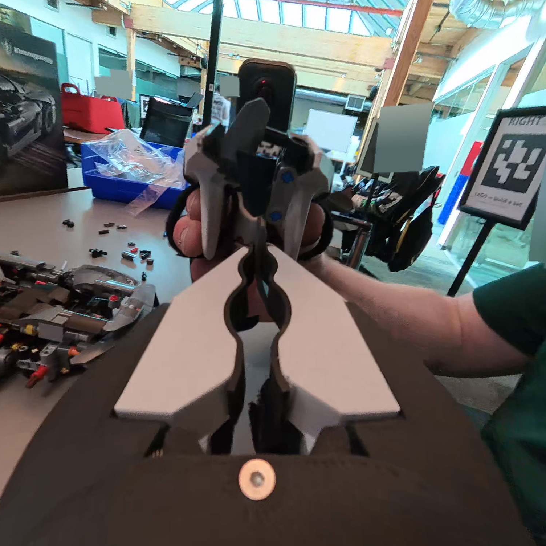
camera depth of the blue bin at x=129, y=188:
23 in.
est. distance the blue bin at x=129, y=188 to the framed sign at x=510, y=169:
41 in.
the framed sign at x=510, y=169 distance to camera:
35 in.
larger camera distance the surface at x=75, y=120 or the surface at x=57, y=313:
The surface at x=75, y=120.
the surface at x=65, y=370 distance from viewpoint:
8 in.
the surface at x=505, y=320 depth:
13 in.
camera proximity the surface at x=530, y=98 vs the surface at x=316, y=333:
The surface at x=316, y=333.
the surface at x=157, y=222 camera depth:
22 in.
